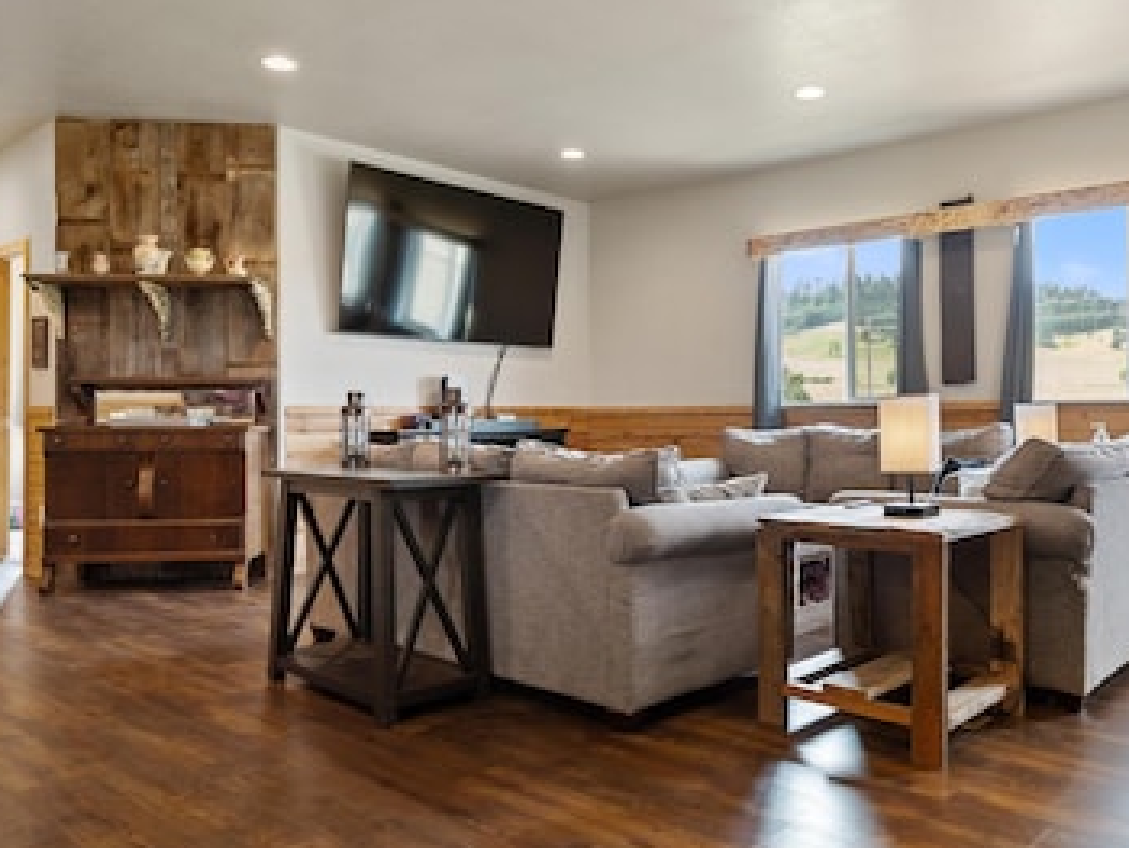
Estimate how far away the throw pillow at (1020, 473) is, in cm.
319.0
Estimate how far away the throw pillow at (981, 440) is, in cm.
499.2
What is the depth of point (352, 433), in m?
3.801
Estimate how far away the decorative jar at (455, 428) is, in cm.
336.9
